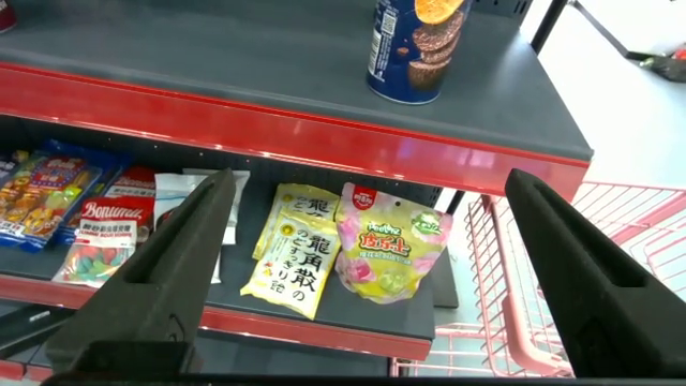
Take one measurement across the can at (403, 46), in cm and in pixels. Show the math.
Real size: about 6.1 cm
Edge pixels: (372, 43), (451, 53)
Size in the image = sqrt((451 - 372)^2 + (53 - 43)^2) = 80 px
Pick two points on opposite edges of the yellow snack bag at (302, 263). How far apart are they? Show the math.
Real size: about 11.7 cm
Edge pixels: (266, 251), (329, 273)
Size in the image = sqrt((329 - 266)^2 + (273 - 251)^2) = 67 px
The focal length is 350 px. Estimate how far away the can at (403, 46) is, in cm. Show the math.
Distance = focal length * real size / size in the image = 350 * 6.1 / 80 = 26.7 cm
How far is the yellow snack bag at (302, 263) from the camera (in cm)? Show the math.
Distance = focal length * real size / size in the image = 350 * 11.7 / 67 = 61.1 cm
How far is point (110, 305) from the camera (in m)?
0.07
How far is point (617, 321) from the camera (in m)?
0.07
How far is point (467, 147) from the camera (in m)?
0.28
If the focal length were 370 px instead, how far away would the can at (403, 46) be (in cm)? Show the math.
Distance = focal length * real size / size in the image = 370 * 6.1 / 80 = 28.2 cm
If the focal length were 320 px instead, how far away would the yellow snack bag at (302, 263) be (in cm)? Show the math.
Distance = focal length * real size / size in the image = 320 * 11.7 / 67 = 55.9 cm
